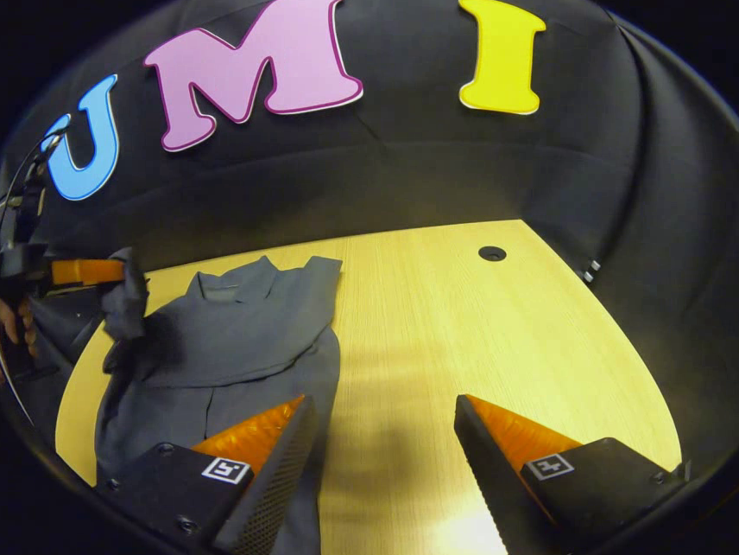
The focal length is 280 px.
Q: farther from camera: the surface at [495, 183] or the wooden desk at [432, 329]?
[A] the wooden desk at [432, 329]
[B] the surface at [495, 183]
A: [B] the surface at [495, 183]
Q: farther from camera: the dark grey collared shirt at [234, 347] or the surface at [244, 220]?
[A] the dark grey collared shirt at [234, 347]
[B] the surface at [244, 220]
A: [B] the surface at [244, 220]
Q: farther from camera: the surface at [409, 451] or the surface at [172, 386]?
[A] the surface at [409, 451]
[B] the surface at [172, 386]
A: [B] the surface at [172, 386]
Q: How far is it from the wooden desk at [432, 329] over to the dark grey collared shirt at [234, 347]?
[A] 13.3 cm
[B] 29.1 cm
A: [B] 29.1 cm
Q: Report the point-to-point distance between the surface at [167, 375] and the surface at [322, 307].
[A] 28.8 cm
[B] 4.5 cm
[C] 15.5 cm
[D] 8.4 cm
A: [A] 28.8 cm
